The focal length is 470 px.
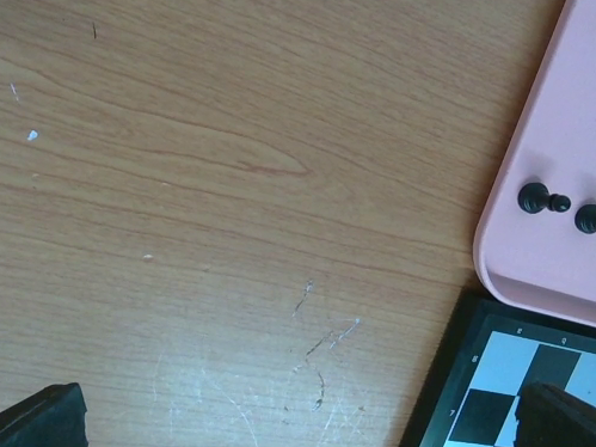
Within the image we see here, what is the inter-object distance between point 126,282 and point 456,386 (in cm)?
16.9

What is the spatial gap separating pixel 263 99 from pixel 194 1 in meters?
0.044

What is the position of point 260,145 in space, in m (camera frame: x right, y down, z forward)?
(-0.016, -0.033, 0.197)

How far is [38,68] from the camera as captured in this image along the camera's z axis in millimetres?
170

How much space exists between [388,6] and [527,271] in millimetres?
151

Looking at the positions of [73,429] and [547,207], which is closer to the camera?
[73,429]

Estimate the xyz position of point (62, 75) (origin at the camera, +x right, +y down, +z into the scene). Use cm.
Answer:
(-8.6, -5.4, 17.2)

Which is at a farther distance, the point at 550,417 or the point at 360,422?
the point at 360,422

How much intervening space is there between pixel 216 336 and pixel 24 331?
79mm

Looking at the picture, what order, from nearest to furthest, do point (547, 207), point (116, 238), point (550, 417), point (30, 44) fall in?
1. point (550, 417)
2. point (30, 44)
3. point (116, 238)
4. point (547, 207)

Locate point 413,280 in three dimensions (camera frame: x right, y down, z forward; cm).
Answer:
(5.8, 2.8, 23.2)

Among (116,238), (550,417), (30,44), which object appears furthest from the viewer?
(116,238)

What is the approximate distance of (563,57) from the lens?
224mm

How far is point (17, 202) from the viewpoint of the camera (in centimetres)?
17.7

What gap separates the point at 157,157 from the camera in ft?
0.615

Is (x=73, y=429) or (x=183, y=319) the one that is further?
(x=183, y=319)

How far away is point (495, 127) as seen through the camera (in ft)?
0.740

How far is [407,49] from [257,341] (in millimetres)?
147

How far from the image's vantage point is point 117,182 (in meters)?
0.185

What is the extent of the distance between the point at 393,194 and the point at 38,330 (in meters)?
0.165

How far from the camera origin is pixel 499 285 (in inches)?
9.29

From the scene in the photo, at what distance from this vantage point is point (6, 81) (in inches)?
6.62

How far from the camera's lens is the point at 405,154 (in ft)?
0.709
